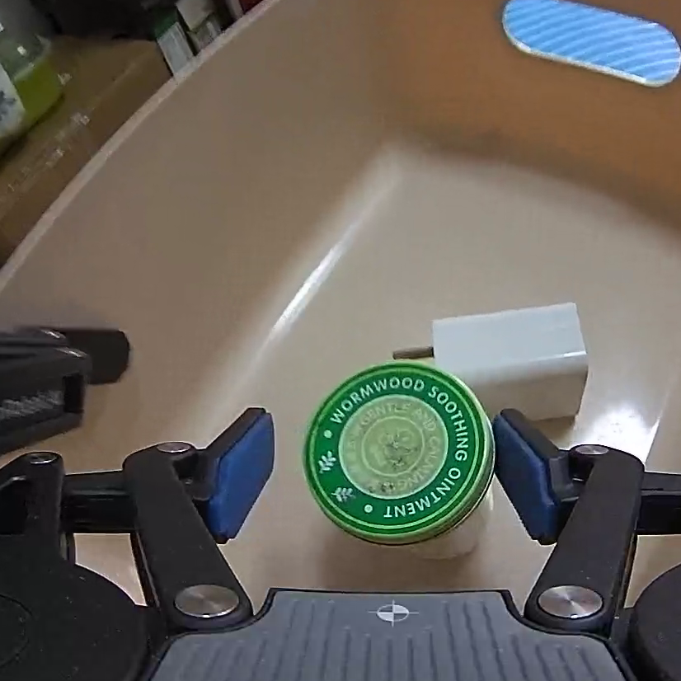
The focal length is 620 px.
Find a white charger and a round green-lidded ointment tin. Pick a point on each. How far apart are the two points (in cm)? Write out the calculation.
White charger: at (521, 359), depth ≈ 19.3 cm
Round green-lidded ointment tin: at (397, 444), depth ≈ 15.0 cm
Offset in the image plane ≈ 4.3 cm
Depth offset = 19.3 - 15.0 = 4.3 cm
Straight-line distance = √(offset in the image plane² + depth offset²) = √(4.3² + 4.3²) = 6.1 cm
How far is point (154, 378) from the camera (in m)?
0.22
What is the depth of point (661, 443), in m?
0.21
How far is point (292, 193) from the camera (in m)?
0.26
